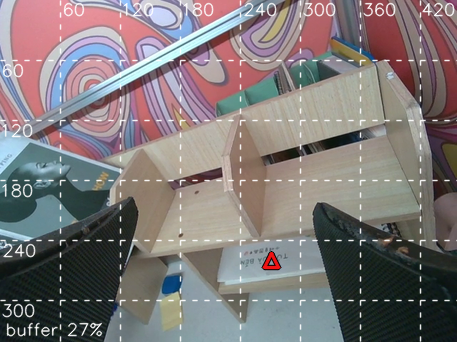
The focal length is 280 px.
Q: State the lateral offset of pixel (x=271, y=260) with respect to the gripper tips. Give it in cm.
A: 7.3 centimetres right
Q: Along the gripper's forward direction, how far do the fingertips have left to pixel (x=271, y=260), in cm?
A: 10.6 centimetres
